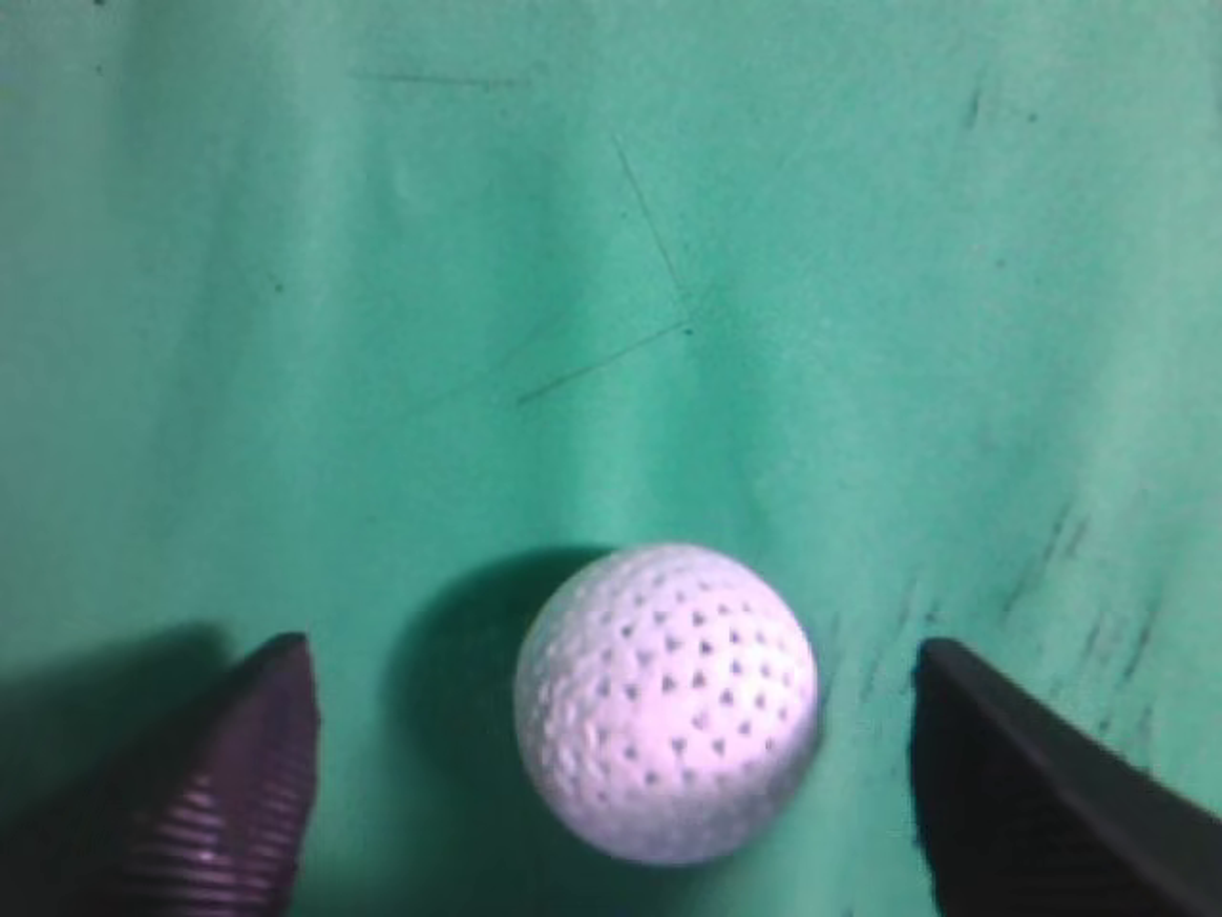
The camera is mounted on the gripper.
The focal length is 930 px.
- For my lab report, what is the width of the ball at [667, 702]?
(a) 0.039 metres
(b) 0.009 metres
(c) 0.015 metres
(d) 0.024 metres
- (a) 0.039 metres
